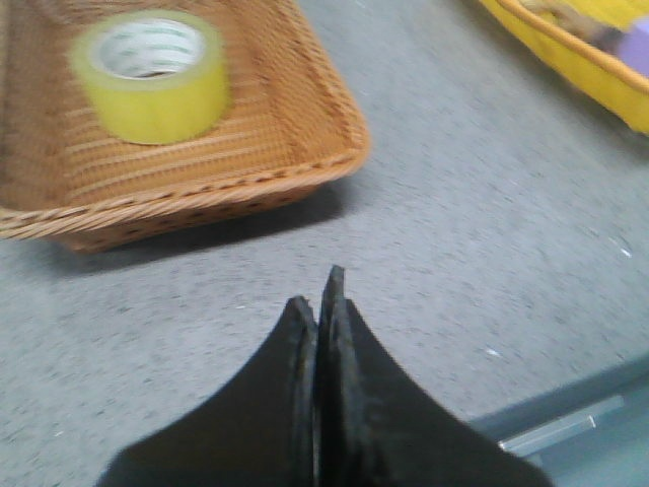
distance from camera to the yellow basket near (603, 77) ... 40.1 centimeters.
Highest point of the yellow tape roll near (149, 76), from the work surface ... 6.7 centimeters.
